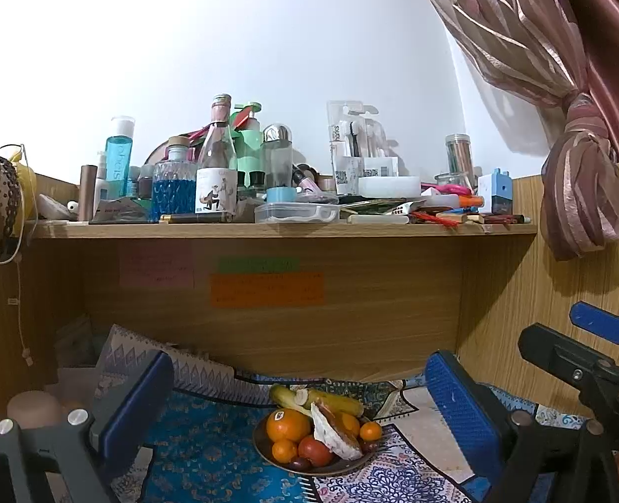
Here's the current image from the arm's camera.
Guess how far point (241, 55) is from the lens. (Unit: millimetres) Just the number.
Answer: 517
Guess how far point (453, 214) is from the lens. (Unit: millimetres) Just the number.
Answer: 376
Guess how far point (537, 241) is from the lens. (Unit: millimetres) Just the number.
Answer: 401
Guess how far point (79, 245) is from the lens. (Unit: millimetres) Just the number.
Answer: 451
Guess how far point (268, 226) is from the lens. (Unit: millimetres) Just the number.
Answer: 316
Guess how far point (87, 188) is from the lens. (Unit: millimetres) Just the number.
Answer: 293
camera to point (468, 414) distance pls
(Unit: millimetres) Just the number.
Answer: 72
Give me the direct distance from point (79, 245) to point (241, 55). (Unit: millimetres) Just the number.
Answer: 486
